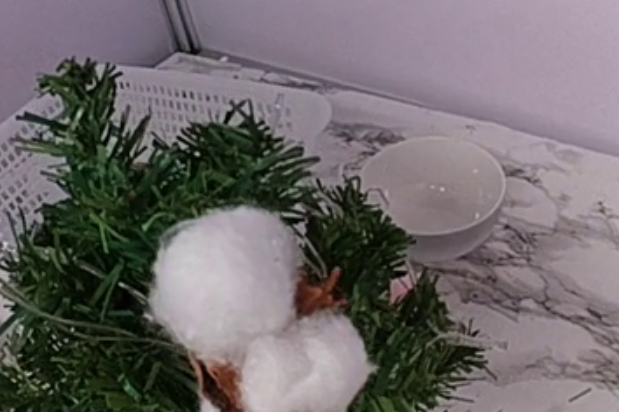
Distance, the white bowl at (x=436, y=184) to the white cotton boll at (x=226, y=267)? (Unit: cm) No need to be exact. Roughly 43 centimetres in a straight line.
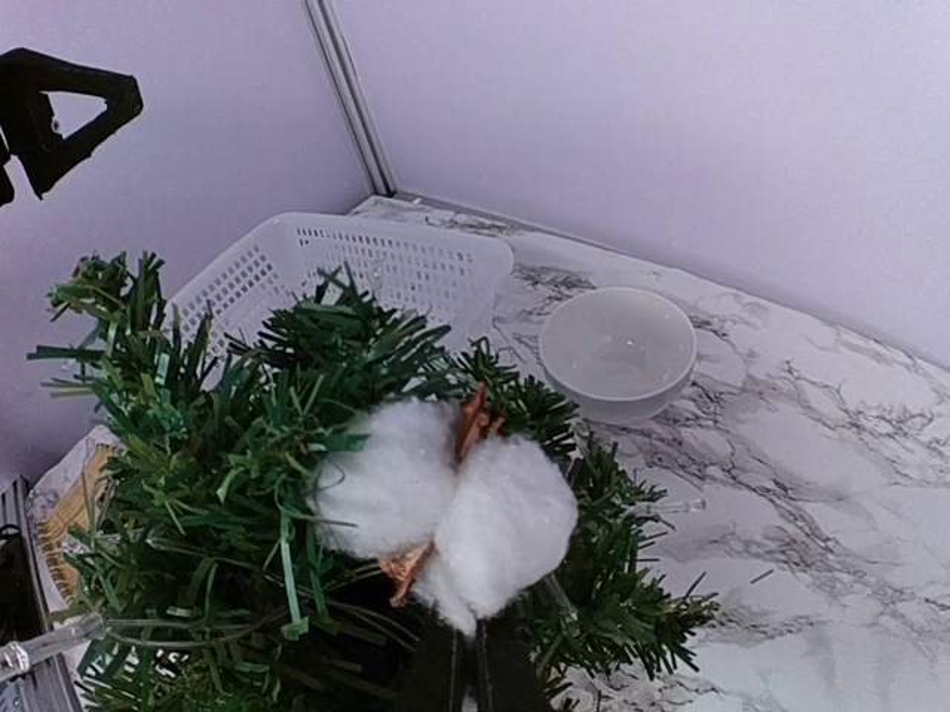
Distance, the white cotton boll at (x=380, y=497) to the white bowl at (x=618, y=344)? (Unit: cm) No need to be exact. Roughly 36 centimetres in a straight line.
